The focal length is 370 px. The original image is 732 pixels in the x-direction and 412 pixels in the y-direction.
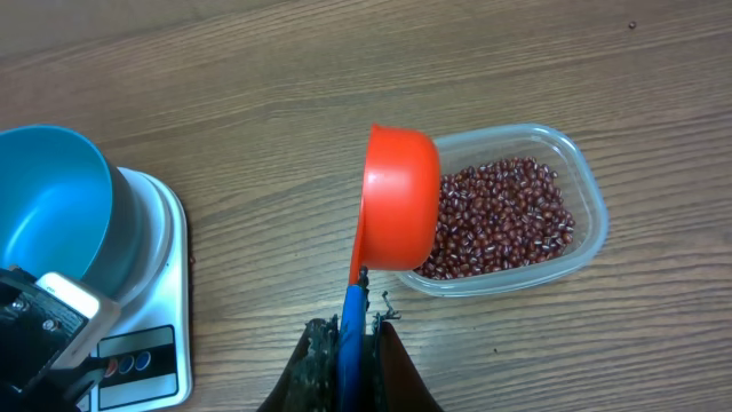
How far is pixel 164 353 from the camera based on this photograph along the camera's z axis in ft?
0.999

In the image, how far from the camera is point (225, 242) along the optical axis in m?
0.355

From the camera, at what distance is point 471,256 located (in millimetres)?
279

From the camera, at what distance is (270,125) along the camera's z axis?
15.69 inches

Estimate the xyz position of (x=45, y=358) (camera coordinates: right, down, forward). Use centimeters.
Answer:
(-16.7, 8.1, 19.4)

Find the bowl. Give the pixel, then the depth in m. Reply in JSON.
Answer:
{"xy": [52, 195], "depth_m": 0.337}

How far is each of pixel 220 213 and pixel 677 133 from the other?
0.447 meters

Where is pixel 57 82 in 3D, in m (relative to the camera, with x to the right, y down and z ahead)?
(-0.376, -0.149, 0.453)

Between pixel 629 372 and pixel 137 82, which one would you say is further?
pixel 137 82

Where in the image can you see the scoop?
[400,199]

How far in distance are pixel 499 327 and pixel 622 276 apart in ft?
0.373

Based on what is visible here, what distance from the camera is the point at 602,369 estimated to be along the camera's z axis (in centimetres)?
28.7

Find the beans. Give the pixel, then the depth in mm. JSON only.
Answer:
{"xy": [503, 218], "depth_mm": 287}

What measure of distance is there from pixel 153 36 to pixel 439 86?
364 millimetres

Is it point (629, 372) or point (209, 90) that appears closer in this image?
point (629, 372)

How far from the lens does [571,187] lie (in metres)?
0.280

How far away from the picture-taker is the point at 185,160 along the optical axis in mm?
393

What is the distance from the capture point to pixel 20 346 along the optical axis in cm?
19.1

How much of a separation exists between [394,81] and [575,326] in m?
0.290

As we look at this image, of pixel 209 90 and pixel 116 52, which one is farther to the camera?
pixel 116 52
